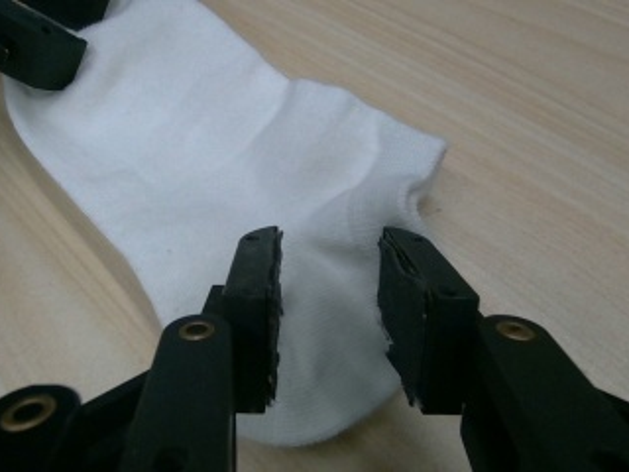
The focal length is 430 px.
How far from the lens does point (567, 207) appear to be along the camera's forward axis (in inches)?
5.05

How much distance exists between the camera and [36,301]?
4.80 inches

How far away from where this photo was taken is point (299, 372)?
88mm

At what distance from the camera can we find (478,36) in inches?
6.38

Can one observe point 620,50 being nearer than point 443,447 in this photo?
No

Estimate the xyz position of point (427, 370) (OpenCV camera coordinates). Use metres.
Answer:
(0.018, 0.022, 0.070)

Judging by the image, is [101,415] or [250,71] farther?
[250,71]

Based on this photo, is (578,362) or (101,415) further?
(578,362)

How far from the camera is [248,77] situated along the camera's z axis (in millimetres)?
136

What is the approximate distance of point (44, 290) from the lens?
0.405 ft

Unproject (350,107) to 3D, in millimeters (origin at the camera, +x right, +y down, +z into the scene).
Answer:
(9, -34, 112)

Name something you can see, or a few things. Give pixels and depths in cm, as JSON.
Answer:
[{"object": "sock", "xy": [203, 126], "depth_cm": 12.9}]

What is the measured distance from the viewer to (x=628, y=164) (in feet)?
0.440

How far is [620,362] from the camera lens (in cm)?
10.9

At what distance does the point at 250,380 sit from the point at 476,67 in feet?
0.451

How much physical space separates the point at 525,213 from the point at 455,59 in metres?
0.065

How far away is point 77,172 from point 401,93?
110 millimetres

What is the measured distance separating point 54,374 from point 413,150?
0.111 metres
